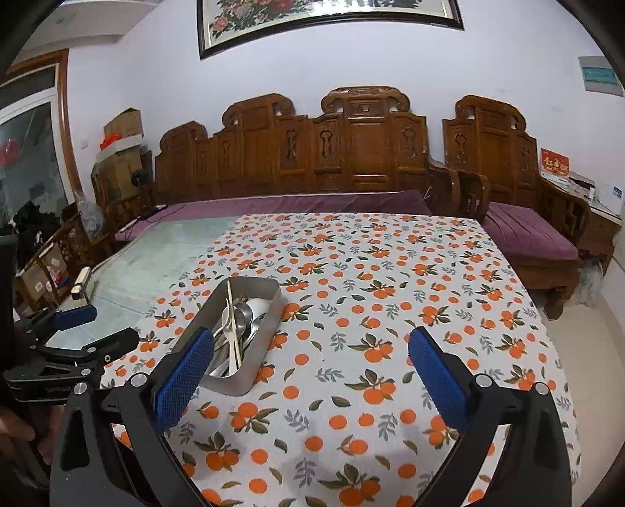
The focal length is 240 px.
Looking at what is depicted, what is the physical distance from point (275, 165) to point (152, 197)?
4.078 feet

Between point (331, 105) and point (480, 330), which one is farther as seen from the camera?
point (331, 105)

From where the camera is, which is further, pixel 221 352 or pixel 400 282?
pixel 400 282

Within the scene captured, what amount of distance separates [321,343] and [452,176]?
73.6cm

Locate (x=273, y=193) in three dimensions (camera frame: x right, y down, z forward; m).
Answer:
(-0.241, -0.445, 1.481)

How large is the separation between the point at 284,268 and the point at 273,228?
0.791 feet

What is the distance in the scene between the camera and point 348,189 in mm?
1346

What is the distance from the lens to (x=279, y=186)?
1.455m

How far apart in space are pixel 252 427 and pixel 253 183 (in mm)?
1478

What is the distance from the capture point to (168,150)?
1.588 meters

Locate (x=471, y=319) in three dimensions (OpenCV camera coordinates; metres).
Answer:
(0.281, 0.098, 0.346)

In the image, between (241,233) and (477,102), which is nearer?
(241,233)

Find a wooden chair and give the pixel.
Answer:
(535, 230)

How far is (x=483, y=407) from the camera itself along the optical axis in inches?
2.05

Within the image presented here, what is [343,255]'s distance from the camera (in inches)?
22.22

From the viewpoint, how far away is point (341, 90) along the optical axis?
114.4cm

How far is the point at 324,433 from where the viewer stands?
23.6 cm

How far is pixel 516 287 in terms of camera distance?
0.383 metres

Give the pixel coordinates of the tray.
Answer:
[270,335]
